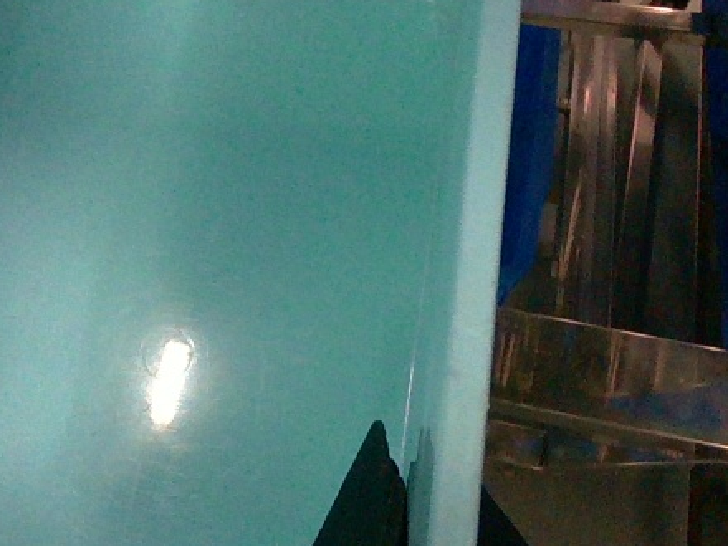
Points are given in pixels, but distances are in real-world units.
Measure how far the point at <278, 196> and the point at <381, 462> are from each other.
3.9 inches

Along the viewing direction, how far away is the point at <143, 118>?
7.0 inches

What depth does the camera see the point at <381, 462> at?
3.3 inches

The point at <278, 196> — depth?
6.6 inches

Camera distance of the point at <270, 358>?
6.2 inches

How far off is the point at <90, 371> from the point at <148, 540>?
1.7 inches

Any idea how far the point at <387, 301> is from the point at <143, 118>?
3.3 inches

